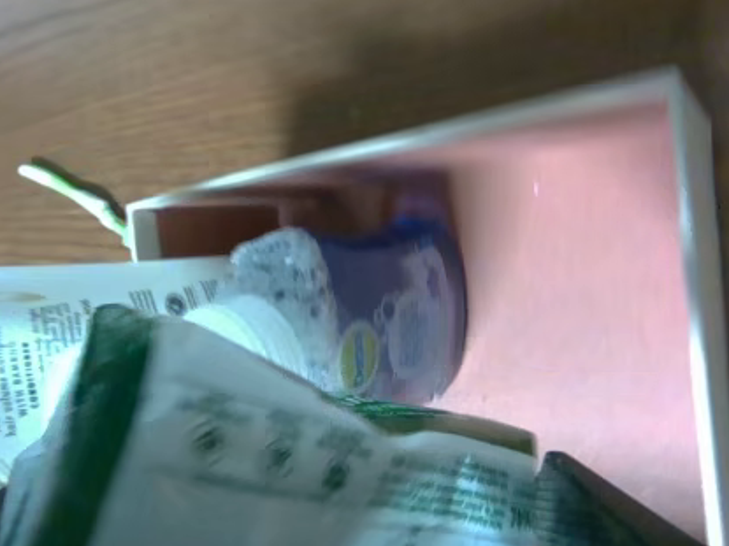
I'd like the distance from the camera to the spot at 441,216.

24.6 cm

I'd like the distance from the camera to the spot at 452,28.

23.6 cm

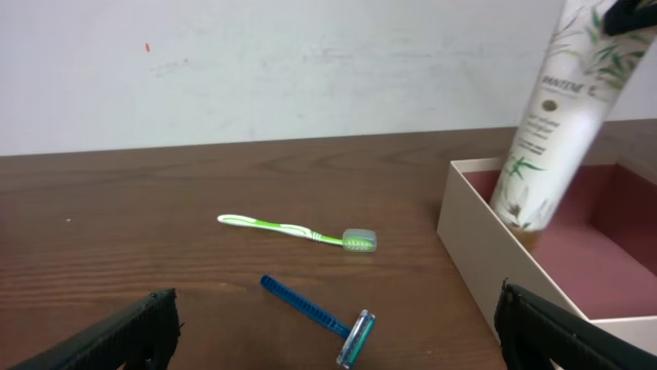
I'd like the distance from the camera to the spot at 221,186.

47.5 cm

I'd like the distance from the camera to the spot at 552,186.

26.1 cm

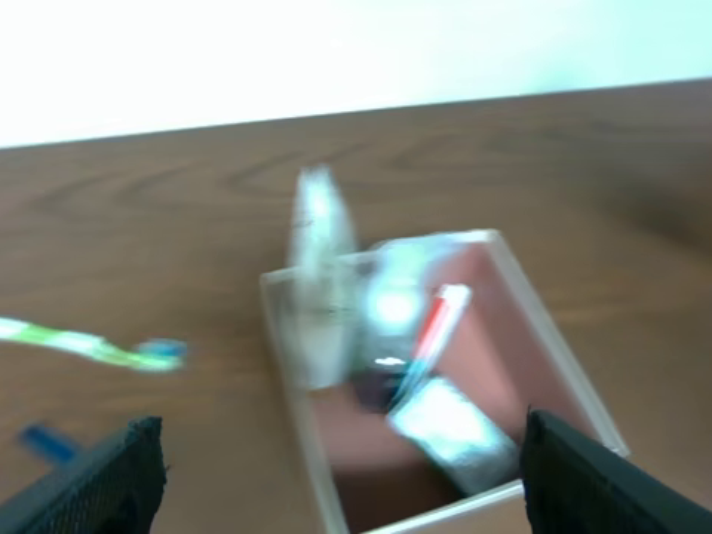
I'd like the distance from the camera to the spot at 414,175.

57.6 cm

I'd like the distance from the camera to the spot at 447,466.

36.2 cm

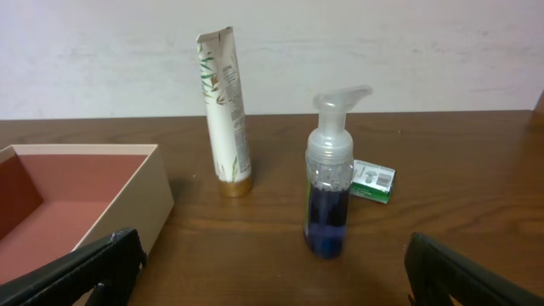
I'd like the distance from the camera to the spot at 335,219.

25.9 cm

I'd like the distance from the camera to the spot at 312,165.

24.7 cm

